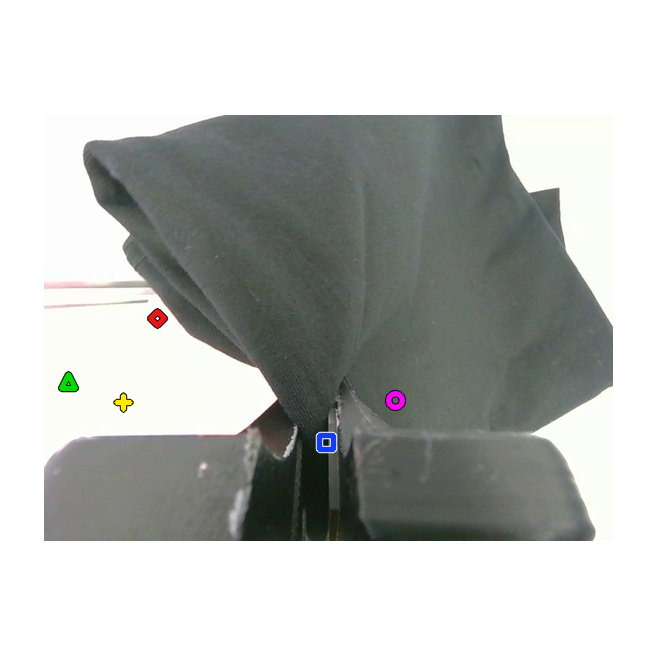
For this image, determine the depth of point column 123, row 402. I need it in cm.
about 32.5 centimetres

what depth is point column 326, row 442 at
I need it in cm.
about 8.9 centimetres

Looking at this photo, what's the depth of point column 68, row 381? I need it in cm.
about 29.4 centimetres

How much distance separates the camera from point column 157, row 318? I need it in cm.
about 39.7 centimetres

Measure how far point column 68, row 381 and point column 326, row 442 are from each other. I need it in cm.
about 30.3 centimetres

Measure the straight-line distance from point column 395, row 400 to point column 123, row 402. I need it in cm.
about 26.0 centimetres

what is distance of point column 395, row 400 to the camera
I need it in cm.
about 21.4 centimetres

